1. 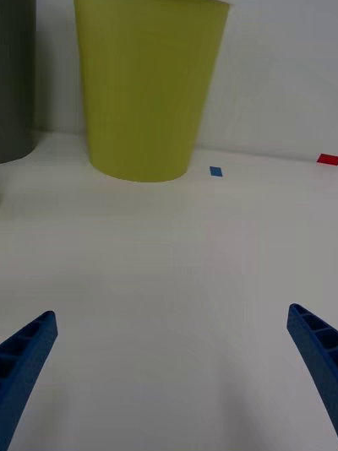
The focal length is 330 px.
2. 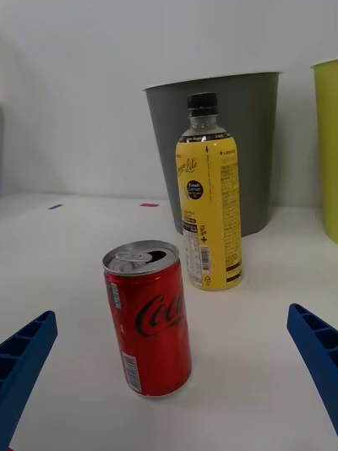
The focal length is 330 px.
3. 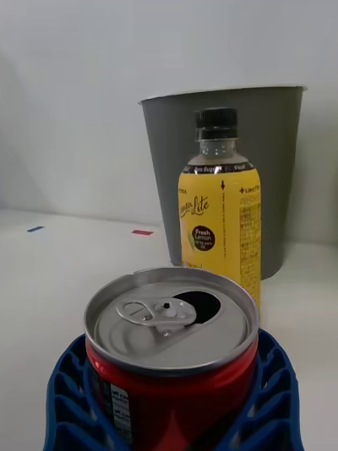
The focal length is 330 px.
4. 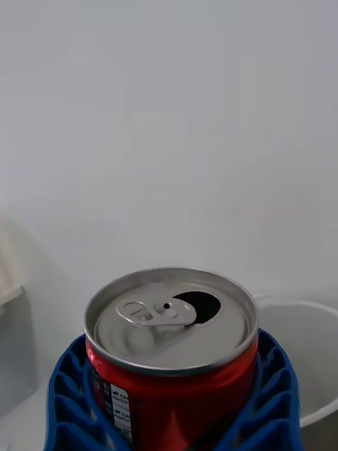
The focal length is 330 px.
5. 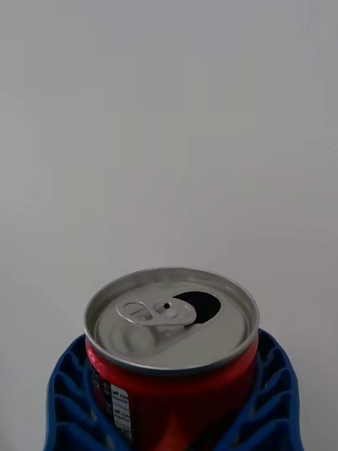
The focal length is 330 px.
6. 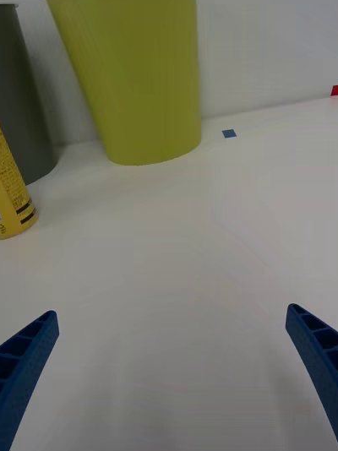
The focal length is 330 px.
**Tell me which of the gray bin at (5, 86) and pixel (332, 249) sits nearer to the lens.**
pixel (332, 249)

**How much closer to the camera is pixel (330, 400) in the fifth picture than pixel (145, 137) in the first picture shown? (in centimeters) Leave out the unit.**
23.3

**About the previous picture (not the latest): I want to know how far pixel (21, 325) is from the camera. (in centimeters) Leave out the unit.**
42.9

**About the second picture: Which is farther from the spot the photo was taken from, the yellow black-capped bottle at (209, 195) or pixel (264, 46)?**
pixel (264, 46)

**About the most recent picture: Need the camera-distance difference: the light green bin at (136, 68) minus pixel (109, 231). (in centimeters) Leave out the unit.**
5.9

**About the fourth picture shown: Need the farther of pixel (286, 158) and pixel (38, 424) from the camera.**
pixel (38, 424)

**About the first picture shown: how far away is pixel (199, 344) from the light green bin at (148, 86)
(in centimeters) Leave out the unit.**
30.0

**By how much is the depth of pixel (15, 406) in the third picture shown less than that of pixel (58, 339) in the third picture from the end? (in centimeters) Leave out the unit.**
58.0

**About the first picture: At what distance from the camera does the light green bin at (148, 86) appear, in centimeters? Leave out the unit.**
39.6

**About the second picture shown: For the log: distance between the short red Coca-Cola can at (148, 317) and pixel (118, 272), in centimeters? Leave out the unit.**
3.6

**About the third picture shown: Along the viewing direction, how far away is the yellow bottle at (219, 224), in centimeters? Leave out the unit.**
23.6

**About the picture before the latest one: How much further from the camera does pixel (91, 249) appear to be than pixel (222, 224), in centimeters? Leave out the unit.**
8.7

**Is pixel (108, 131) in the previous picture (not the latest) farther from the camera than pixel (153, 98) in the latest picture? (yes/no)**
No

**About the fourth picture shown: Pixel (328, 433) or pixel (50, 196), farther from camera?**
pixel (50, 196)

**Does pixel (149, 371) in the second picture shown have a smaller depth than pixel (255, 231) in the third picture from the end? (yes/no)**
Yes

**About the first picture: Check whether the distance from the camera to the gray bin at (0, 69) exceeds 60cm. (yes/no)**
No

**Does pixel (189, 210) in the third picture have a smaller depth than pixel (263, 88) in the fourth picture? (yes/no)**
Yes

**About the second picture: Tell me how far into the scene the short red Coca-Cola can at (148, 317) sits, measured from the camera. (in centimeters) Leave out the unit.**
21.5

